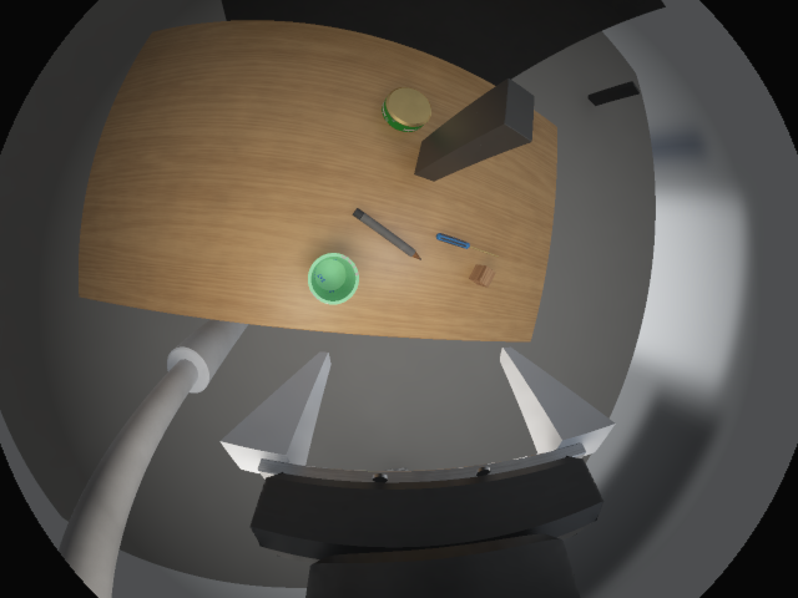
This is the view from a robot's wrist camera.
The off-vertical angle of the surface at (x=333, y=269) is 89°.
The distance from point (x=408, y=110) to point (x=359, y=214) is 20.6 centimetres.
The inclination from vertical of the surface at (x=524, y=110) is 90°.
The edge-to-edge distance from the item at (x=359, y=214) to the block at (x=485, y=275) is 11.2 centimetres.
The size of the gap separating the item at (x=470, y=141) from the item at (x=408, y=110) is 2.2 centimetres.
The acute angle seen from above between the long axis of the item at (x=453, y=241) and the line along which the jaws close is 15°.
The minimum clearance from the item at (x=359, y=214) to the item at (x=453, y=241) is 4.6 centimetres.
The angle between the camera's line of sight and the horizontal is 68°.
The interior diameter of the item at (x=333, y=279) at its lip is 6.4 centimetres.
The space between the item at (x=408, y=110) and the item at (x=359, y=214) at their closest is 16.4 centimetres.
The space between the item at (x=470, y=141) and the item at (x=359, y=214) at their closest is 11.2 centimetres.
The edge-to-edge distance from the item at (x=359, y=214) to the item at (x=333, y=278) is 6.8 centimetres.
